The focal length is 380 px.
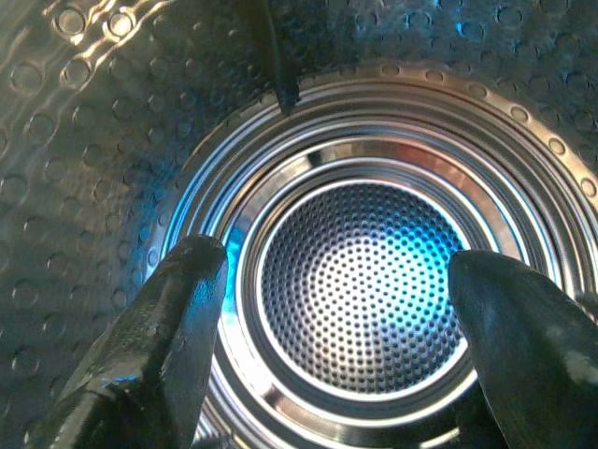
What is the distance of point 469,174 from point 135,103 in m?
0.400

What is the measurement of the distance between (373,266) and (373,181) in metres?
0.119

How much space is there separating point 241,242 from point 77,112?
29.8 centimetres

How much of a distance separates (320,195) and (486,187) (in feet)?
0.715

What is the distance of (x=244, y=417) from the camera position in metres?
0.472

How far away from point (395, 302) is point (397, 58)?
31.2 cm

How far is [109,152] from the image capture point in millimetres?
352

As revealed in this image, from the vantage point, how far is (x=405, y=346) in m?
0.497

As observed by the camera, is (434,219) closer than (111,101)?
No

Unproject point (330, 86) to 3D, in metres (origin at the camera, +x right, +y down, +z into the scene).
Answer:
(0.037, -0.182, 0.511)

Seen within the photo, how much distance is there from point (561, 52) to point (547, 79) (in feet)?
0.147

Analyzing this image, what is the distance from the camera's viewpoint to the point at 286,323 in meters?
0.524

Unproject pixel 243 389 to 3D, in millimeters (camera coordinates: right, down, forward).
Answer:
(-76, 215, 487)

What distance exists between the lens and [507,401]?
7.2cm

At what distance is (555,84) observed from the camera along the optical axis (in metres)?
0.403

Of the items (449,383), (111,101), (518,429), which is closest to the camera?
(518,429)

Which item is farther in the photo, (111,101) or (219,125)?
(219,125)

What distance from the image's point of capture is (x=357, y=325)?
0.509m

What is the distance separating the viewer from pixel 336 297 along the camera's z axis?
0.526 m

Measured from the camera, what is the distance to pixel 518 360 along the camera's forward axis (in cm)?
6.7

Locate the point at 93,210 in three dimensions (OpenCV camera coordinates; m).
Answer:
(-0.194, -0.010, 0.352)

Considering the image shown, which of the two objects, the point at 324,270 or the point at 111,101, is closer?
the point at 111,101

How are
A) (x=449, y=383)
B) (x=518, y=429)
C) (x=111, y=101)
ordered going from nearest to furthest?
(x=518, y=429) → (x=111, y=101) → (x=449, y=383)
